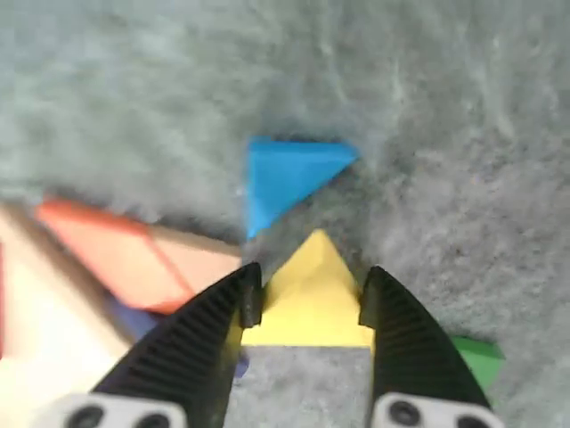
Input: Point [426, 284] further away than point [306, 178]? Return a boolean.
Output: True
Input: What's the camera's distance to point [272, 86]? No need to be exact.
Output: About 12 centimetres
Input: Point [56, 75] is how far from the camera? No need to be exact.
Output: About 12 centimetres
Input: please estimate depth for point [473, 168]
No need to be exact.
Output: About 14 centimetres
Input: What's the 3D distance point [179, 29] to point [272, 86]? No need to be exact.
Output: About 3 centimetres
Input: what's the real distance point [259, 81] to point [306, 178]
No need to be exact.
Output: About 3 centimetres
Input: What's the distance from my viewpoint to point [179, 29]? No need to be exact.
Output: About 12 centimetres
